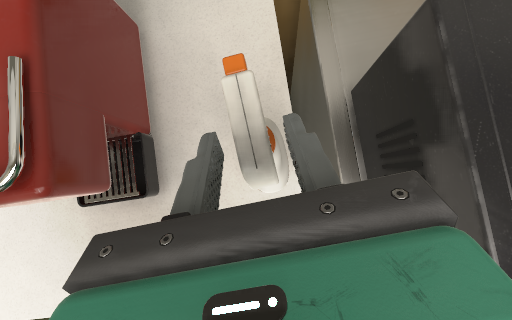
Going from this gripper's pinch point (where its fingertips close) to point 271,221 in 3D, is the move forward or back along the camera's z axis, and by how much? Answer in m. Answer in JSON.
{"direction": "back", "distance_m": 0.092}

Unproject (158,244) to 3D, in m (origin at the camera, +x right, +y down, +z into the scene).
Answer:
(-0.030, 0.026, 0.075)

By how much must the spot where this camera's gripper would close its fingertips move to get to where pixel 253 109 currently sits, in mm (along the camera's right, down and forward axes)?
(1, -18, 2)

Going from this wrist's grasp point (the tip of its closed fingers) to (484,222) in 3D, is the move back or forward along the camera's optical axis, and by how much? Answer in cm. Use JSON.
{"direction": "forward", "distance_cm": 3.6}

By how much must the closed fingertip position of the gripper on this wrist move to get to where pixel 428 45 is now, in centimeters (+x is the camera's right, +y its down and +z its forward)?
(16.7, -9.3, 6.6)

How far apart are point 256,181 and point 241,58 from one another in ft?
0.288

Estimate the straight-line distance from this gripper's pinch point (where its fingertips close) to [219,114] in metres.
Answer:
0.297

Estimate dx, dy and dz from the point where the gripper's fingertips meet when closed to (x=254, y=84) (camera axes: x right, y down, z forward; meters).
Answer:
(0.002, -0.036, 0.002)

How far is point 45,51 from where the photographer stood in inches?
9.88

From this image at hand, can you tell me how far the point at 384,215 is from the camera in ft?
0.213

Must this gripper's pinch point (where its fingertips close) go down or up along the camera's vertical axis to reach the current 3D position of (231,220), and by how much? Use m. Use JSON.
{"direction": "down", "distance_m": 0.035}

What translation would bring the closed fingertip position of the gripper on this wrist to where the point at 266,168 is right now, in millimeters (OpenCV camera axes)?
(10, 22, 2)

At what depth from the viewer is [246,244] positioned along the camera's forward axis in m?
0.068

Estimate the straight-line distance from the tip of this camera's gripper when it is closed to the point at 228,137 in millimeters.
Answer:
283

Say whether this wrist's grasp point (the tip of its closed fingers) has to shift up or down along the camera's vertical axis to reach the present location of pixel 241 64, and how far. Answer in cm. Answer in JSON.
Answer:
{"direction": "up", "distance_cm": 5.1}

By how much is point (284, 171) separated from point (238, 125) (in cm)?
15.0

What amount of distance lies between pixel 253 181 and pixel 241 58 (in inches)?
3.44

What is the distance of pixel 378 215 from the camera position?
2.57 inches

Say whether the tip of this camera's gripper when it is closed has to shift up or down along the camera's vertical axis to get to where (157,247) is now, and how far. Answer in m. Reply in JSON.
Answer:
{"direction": "down", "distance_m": 0.043}

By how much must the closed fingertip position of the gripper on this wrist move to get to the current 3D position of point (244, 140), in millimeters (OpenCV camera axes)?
(-5, 3, 2)
